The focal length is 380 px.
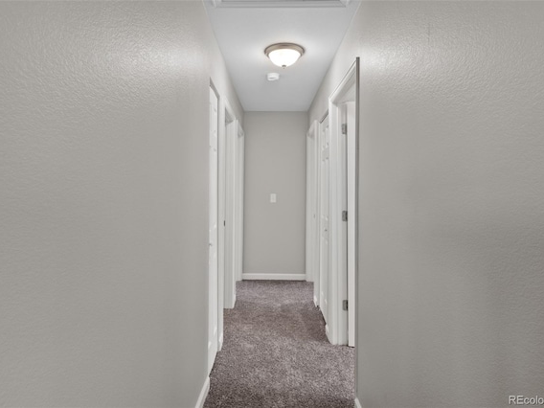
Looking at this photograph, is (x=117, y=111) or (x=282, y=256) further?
(x=282, y=256)

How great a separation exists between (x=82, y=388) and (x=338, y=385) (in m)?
1.94

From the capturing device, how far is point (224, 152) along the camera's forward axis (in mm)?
3277

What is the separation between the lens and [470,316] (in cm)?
101

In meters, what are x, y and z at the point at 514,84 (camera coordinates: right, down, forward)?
(0.53, -0.26, 0.84)

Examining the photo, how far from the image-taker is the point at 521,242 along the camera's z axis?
0.83 metres

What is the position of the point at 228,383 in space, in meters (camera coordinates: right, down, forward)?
(-0.28, 1.16, 2.44)

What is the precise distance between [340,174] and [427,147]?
1.77 metres

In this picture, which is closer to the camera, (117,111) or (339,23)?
(117,111)

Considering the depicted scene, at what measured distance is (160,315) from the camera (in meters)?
1.41

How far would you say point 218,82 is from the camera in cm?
281

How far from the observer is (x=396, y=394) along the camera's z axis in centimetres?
154

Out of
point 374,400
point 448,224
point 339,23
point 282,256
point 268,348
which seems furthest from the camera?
point 282,256

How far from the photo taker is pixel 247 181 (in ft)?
17.0

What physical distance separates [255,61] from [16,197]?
2.80 meters

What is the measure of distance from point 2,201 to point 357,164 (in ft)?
6.29

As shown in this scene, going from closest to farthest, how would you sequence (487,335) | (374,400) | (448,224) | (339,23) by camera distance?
(487,335)
(448,224)
(374,400)
(339,23)

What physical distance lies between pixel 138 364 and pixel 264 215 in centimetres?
403

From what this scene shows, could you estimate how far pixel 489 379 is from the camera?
0.94 m

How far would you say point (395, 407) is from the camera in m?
1.56

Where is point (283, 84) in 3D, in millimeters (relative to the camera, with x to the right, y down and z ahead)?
(110, -1220, 3862)

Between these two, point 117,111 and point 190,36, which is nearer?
point 117,111

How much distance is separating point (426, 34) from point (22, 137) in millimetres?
1227
